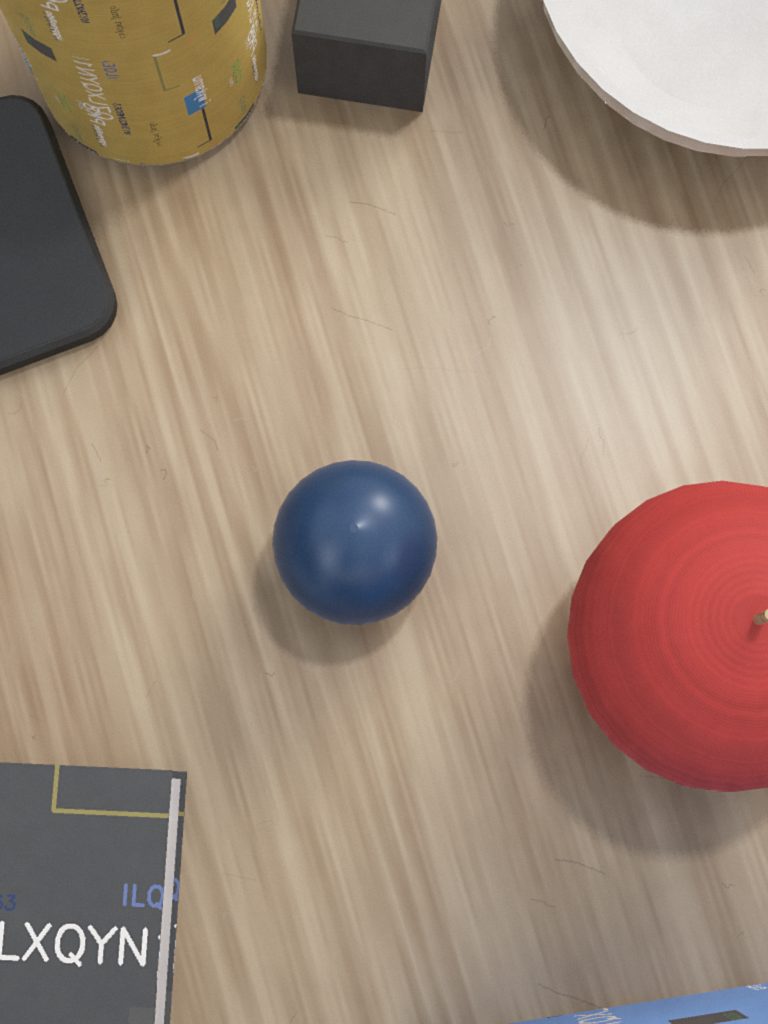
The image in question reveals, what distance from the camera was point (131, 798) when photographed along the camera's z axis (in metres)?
0.370

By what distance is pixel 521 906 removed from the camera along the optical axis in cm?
39.5

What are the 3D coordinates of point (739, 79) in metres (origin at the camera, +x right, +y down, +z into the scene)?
(0.102, -0.125, 0.434)

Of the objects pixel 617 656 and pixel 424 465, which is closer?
pixel 617 656

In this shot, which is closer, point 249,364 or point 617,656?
point 617,656

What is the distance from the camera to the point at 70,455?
16.40 inches

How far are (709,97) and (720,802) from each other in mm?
199

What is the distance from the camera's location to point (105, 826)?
368 millimetres

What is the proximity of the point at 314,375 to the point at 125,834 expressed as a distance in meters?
0.136

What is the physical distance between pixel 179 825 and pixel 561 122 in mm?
225

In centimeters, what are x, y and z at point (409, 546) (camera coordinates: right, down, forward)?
(0.6, 0.9, 37.5)

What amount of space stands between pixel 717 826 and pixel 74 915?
0.168 metres

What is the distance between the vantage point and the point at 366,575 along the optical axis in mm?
371

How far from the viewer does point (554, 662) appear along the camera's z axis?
16.02 inches

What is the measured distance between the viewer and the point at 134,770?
0.371m

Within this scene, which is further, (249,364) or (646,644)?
(249,364)

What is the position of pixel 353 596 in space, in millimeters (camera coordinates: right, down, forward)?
(-8, 21, 374)

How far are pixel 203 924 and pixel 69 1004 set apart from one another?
0.147ft

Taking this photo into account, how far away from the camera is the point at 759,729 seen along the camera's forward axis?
34.0cm

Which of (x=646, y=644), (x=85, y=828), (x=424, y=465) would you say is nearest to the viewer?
(x=646, y=644)

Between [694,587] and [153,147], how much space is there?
0.633ft

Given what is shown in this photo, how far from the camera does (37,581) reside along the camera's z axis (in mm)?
410

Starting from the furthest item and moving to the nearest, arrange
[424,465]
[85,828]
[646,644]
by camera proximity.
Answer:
[424,465], [85,828], [646,644]
